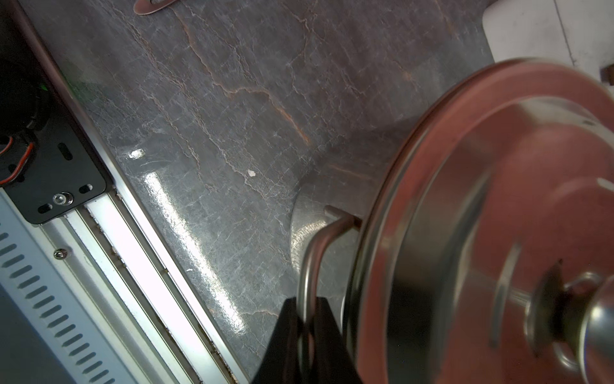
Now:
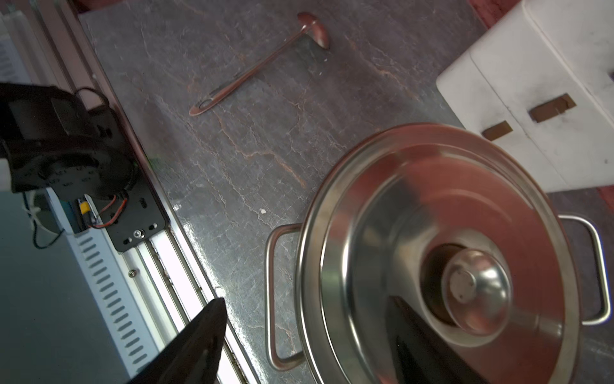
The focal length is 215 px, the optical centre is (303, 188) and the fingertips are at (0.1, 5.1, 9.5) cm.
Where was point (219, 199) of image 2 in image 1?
[188, 152]
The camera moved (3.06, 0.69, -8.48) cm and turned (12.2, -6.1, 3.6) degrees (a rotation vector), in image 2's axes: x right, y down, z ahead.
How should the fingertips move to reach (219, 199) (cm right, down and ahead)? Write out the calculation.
Match in image 1: (188, 152)
Lens distortion: small
Corrected for the turn = (188, 152) rotated by (-12.2, 6.1, -3.6) degrees = (216, 205)
Disparity in y = 205 - 199 = 6 px, too small to triangulate
Estimated depth ~ 33.0 cm
Right of the camera = (x - centre x) * depth / focal length = (219 - 303) * 33.0 / 215 = -12.9 cm
Down from the camera = (y - centre y) * depth / focal length = (199 - 188) * 33.0 / 215 = 1.7 cm
From the fingertips = (right, down, depth) - fingertips = (-12.9, 1.7, 33.0) - (0.1, 5.1, 9.5) = (-13.0, -3.4, 23.5) cm
Is that point where the fingertips would close? no
